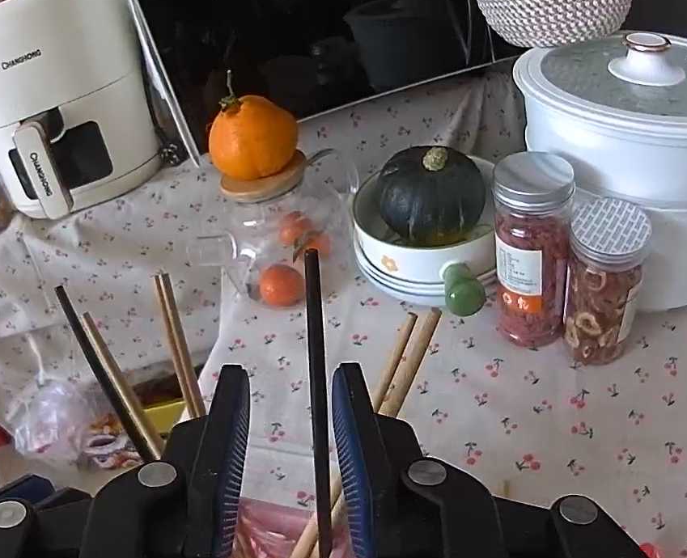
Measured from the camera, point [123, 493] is 72 mm away.
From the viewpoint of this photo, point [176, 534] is 71 mm away.
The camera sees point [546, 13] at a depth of 355 mm.
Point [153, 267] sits 605 mm from the camera.
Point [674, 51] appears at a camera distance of 345 mm.
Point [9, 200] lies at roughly 577 mm from the camera.
